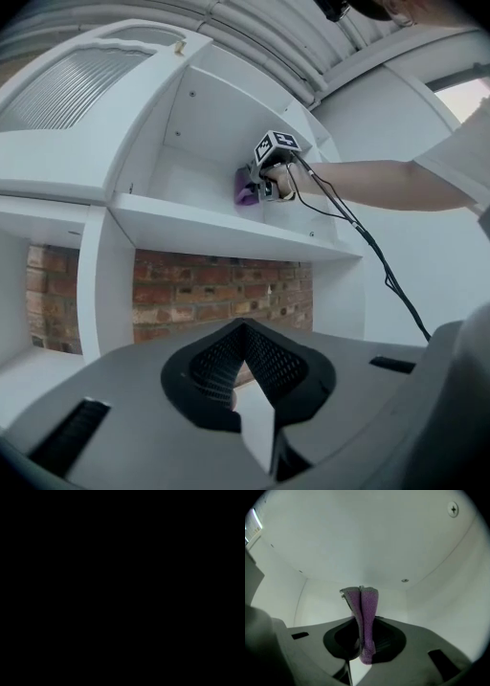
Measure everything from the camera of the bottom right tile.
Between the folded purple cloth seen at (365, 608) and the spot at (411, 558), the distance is 4 in.
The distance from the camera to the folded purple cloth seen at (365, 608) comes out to 4 in.
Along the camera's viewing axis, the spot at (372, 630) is 3 in out.
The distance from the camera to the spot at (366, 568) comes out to 5 in.
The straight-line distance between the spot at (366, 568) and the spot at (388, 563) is 2 in.
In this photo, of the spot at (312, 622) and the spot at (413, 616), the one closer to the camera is the spot at (413, 616).
